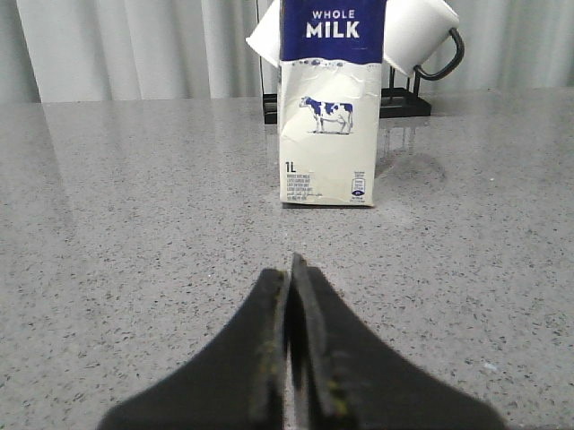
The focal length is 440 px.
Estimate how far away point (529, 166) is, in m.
0.421
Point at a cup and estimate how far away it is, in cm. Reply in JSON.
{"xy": [417, 24], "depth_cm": 51.4}
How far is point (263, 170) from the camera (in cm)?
43.5
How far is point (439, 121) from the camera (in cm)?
57.6
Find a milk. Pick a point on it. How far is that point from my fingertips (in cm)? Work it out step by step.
Where the fingertips would meet: at (285, 322), depth ≈ 11.6 cm
Milk: at (332, 38), depth ≈ 29.7 cm
Ahead = object depth - fingertip depth = 29.7 - 11.6 = 18.1 cm
Right of the fingertips ≈ 3.0 cm
Down from the fingertips ≈ -14.0 cm
Distance = √(ahead² + right² + down²) = √(18.1² + 3.0² + (-14.0)²) = 23.1 cm
